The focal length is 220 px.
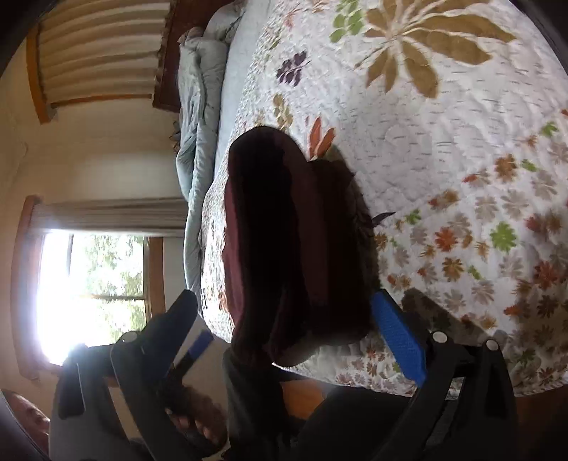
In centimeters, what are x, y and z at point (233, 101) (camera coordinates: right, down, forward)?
(-20.5, -55.3, 77.6)

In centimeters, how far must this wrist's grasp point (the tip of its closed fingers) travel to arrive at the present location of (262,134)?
12.8

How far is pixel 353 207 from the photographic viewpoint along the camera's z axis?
173 millimetres

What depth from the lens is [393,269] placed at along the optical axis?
0.139m

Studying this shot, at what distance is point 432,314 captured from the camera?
109mm

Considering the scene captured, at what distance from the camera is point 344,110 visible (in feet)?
0.537

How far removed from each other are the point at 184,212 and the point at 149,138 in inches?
44.38

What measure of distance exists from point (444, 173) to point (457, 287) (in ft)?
0.212

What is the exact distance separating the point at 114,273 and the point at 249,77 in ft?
7.482

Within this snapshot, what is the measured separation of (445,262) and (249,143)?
6.51 inches

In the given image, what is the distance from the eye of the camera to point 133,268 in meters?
1.901

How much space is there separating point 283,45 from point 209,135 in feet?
3.033

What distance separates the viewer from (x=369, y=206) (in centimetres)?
15.7

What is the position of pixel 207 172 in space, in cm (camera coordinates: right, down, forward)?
(-40.6, -34.5, 111.0)

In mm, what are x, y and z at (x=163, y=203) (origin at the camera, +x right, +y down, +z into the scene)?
(-1164, -319, 1922)

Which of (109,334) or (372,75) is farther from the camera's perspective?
(109,334)

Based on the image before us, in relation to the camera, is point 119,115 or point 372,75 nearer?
point 372,75

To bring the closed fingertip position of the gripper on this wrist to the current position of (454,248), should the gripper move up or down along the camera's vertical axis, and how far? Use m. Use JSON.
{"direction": "up", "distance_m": 0.030}

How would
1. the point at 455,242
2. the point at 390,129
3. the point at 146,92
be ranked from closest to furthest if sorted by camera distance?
1. the point at 455,242
2. the point at 390,129
3. the point at 146,92

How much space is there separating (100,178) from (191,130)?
1.475 m

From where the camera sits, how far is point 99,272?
171.9 centimetres

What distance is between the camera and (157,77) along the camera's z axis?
4.709 ft

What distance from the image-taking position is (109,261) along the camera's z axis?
1793mm

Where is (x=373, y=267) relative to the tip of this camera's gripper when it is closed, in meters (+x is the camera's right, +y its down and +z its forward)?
(0.067, -0.013, 0.028)

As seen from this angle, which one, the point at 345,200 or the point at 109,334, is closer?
the point at 345,200

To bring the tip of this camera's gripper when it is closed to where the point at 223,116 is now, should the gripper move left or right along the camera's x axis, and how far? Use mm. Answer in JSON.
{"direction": "left", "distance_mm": 298}

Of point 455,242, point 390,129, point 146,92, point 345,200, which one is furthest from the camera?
point 146,92
